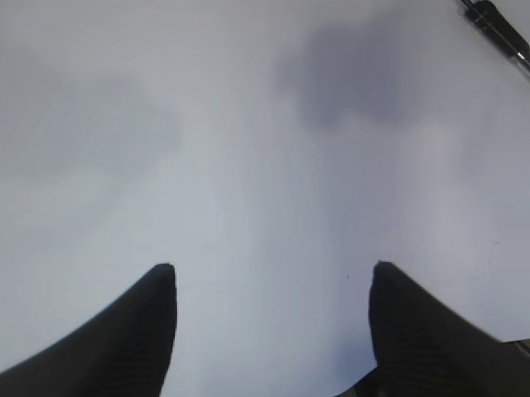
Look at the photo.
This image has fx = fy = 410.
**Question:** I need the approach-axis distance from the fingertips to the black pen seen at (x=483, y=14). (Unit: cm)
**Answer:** about 18.7 centimeters

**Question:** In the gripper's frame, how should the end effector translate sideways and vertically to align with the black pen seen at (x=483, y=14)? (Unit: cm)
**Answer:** 13.7 centimeters to the right / 8.0 centimeters up

